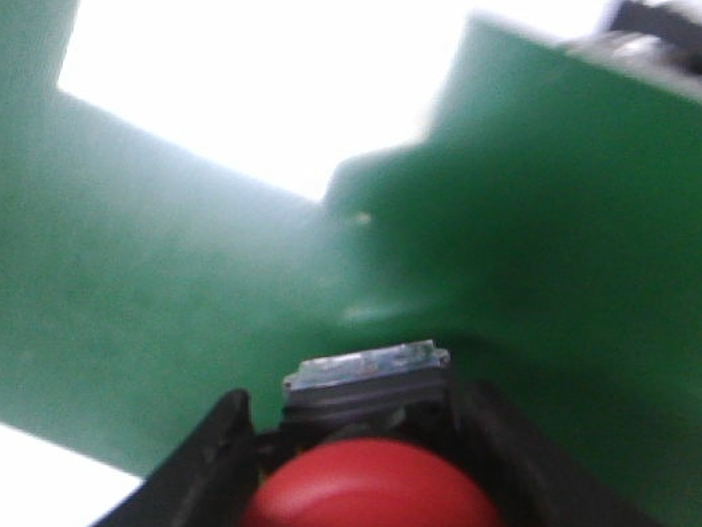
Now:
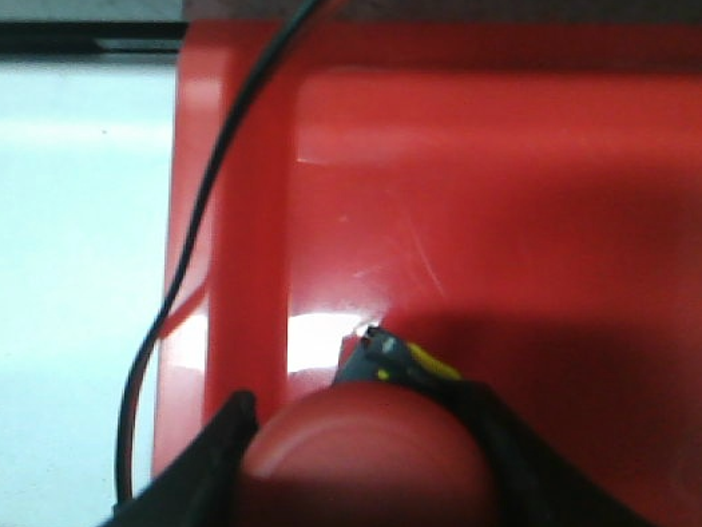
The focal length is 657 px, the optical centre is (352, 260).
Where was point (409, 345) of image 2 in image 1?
moved
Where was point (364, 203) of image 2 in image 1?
out of view
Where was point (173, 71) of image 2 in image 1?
out of view
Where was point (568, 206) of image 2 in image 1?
out of view
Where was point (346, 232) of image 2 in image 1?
out of view
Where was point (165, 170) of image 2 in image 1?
out of view
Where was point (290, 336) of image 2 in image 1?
out of view
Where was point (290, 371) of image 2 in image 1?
out of view
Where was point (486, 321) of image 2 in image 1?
out of view
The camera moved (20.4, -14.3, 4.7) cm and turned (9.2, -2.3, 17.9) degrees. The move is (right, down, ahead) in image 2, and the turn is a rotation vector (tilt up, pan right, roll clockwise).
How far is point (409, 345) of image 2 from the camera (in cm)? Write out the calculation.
In image 1: it moved, so can't triangulate
Estimated depth: about 12.4 cm
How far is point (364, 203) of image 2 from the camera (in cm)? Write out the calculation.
In image 1: out of view, so can't triangulate
Estimated depth: about 18.5 cm
